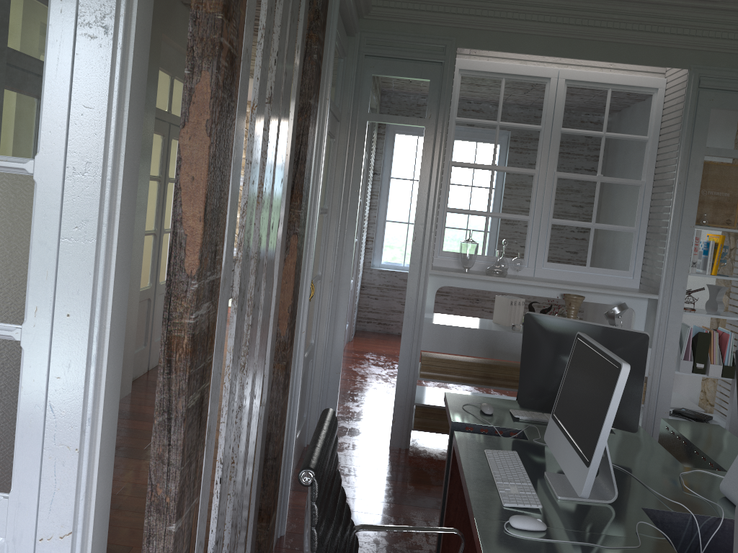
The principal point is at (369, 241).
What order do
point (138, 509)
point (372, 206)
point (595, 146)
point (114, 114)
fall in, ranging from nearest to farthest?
1. point (114, 114)
2. point (138, 509)
3. point (595, 146)
4. point (372, 206)

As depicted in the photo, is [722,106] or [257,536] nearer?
[257,536]

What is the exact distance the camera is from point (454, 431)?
2.53m

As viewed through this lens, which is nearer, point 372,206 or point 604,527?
point 604,527

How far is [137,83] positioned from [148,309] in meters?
3.91

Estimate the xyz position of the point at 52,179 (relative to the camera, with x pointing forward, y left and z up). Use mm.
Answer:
(1613, 799, 155)

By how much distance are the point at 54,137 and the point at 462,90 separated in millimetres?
3310

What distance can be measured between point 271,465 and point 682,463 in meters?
1.77

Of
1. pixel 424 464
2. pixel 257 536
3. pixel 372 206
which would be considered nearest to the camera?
pixel 257 536

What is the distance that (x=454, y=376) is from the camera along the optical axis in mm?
4217

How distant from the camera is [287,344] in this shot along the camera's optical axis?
264 centimetres

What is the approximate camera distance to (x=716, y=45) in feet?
13.0

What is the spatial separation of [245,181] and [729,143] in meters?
4.36

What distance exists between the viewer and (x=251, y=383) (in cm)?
226

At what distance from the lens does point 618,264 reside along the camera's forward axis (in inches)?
177

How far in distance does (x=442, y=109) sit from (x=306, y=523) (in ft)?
10.4

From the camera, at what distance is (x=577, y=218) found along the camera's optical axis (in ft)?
14.7

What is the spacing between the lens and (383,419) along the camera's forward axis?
479 centimetres

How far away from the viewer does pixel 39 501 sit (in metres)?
1.65

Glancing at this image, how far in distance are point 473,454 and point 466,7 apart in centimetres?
284

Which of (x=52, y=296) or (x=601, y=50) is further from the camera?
(x=601, y=50)

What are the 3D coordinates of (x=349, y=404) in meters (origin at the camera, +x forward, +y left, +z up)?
(5.06, 0.15, -1.30)

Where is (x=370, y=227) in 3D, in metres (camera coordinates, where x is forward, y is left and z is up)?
(7.97, -0.01, 0.16)
